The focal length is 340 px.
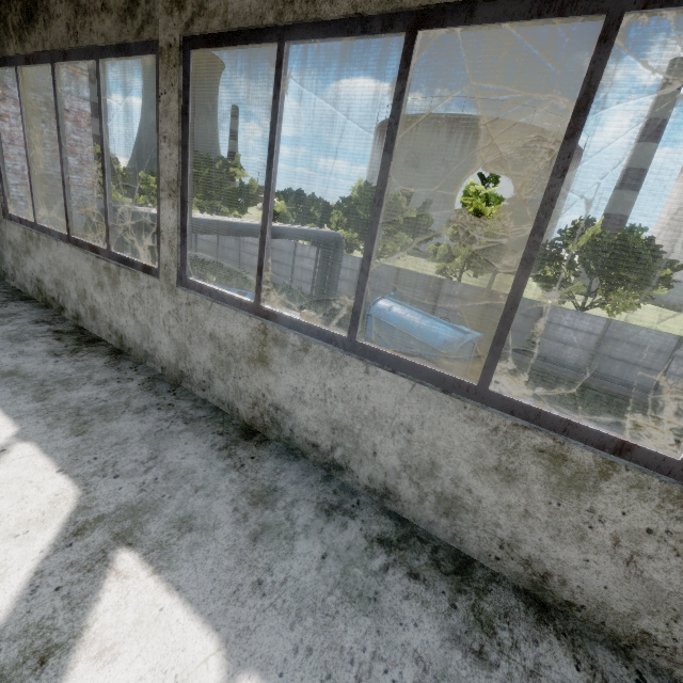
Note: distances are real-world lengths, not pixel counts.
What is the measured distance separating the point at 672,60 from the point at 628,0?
8659 centimetres

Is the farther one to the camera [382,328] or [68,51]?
[382,328]

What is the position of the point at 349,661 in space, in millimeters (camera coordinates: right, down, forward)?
(30, 1178, 1259)

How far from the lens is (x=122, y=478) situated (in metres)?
1.84

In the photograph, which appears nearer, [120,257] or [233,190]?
[120,257]

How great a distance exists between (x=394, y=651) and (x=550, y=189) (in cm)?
186

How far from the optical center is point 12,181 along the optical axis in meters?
8.66

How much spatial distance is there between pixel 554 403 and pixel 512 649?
55.0 ft

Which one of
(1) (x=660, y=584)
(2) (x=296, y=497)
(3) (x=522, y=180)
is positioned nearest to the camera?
(1) (x=660, y=584)

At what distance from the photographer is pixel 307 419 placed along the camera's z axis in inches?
84.7

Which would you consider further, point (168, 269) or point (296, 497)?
point (168, 269)

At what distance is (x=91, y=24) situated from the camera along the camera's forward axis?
2430 millimetres

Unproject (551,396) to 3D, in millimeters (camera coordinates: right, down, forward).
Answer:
(9892, 2593, 16109)

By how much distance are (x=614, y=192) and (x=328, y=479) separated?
8193cm

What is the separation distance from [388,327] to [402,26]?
572 inches

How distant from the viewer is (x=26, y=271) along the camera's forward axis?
12.9ft

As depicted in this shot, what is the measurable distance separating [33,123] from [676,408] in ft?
79.1

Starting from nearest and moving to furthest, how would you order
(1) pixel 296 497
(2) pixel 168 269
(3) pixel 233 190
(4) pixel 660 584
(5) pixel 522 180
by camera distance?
(4) pixel 660 584 → (1) pixel 296 497 → (2) pixel 168 269 → (3) pixel 233 190 → (5) pixel 522 180

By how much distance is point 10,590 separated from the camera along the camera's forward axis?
4.19 ft

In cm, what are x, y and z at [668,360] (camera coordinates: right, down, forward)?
(1574, 90, 1644)

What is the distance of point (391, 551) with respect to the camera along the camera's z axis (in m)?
1.71

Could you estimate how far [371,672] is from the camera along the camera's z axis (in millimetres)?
1237

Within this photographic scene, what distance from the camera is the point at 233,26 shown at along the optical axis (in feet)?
6.01
